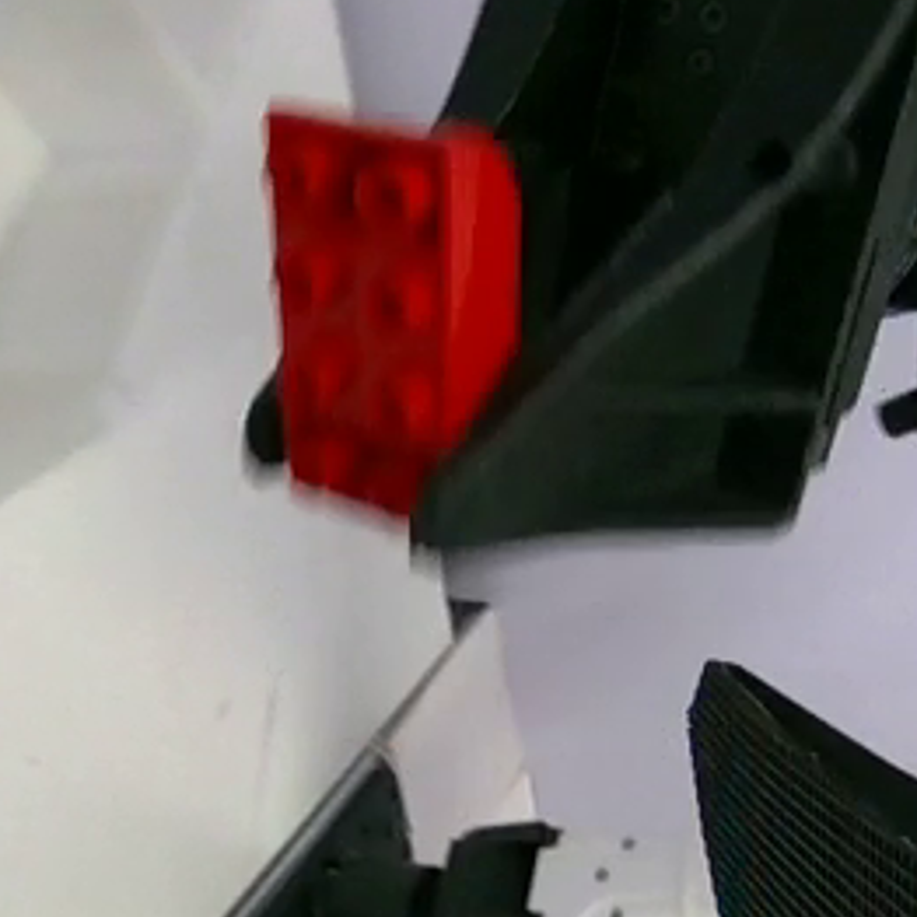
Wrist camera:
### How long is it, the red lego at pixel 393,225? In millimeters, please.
roughly 56 mm

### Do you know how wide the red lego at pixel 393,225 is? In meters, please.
roughly 0.034 m

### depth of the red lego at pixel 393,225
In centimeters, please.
roughly 18.4 cm

